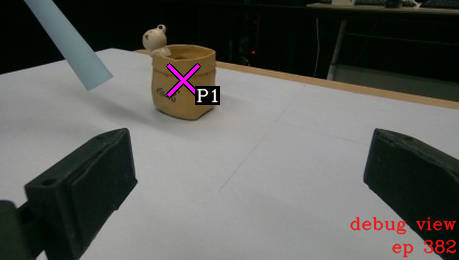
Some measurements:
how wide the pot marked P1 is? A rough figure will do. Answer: 8 cm
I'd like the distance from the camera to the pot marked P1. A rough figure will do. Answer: 27 cm
